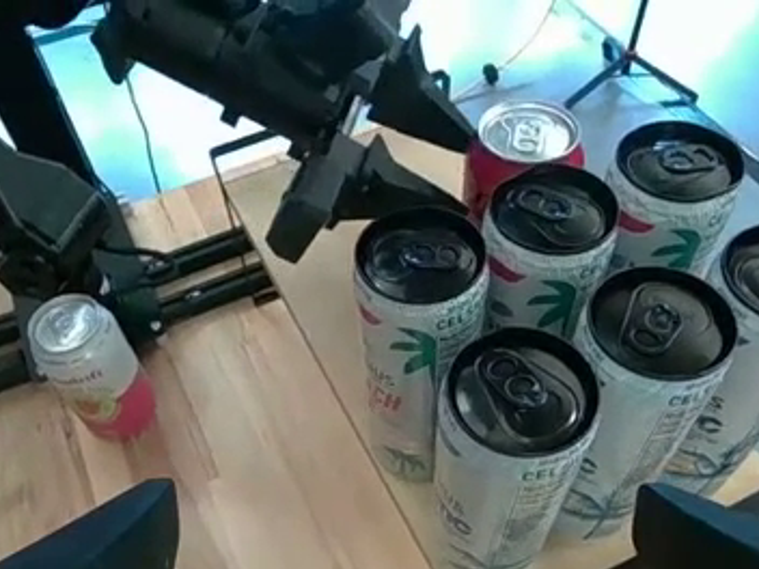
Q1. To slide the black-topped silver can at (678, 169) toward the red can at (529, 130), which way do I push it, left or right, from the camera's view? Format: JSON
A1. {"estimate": "left"}

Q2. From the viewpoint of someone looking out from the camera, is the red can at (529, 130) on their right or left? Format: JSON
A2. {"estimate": "right"}

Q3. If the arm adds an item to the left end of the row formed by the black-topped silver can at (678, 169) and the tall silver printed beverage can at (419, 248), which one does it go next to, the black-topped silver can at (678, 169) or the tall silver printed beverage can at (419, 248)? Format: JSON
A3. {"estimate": "the tall silver printed beverage can"}

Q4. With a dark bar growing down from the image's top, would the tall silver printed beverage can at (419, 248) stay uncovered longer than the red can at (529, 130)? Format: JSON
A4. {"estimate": "yes"}

